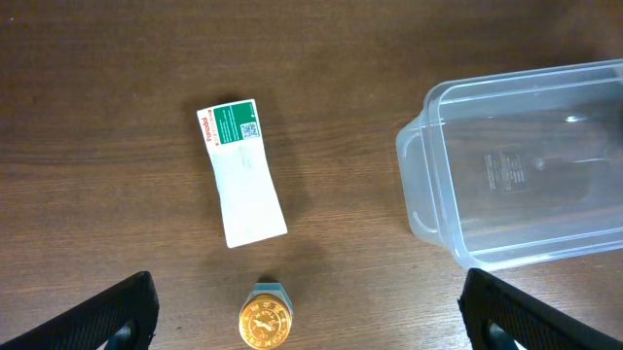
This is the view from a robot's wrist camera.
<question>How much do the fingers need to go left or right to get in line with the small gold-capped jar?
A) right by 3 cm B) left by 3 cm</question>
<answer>B) left by 3 cm</answer>
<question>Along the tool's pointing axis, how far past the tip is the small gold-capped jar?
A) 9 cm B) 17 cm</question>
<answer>A) 9 cm</answer>
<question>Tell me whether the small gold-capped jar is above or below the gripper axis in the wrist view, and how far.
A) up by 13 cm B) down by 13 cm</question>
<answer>B) down by 13 cm</answer>
